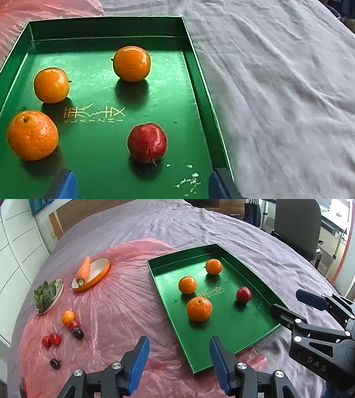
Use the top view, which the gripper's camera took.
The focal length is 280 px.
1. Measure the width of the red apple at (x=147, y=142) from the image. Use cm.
roughly 3 cm
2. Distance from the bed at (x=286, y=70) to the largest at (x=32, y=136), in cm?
roughly 29 cm
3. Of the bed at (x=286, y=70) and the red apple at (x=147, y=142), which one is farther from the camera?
the bed
